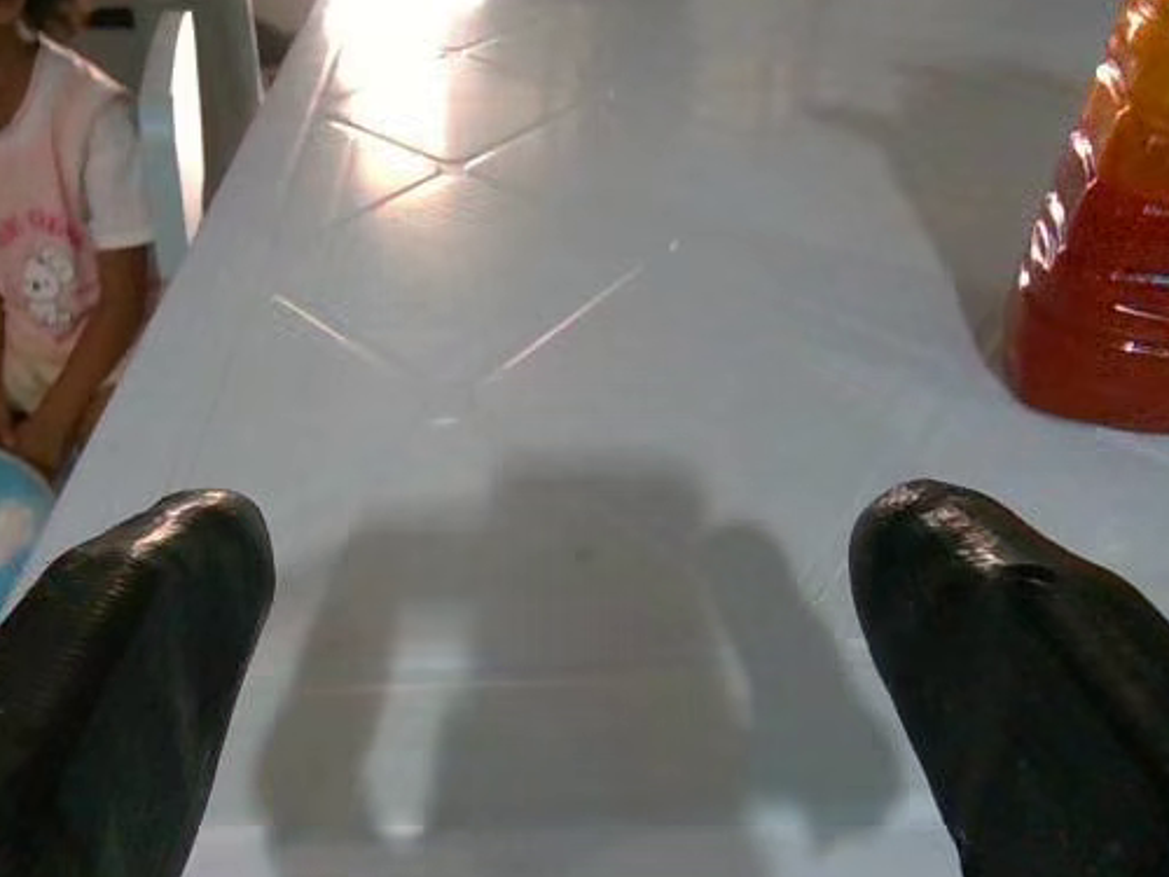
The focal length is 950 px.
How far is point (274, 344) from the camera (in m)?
0.28
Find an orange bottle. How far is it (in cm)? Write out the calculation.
Pixel: (1130, 295)
Edges: (1125, 5), (1125, 426)
Size in the image = 426 - 5 = 421 px
Physical size ≈ 9.6 cm
Depth = focal length · physical size / size in the image = 950 · 9.6 / 421 = 21.7 cm
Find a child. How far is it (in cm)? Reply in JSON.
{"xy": [17, 136], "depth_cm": 90.3}
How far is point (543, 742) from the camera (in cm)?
17.2
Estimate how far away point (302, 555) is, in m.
0.21
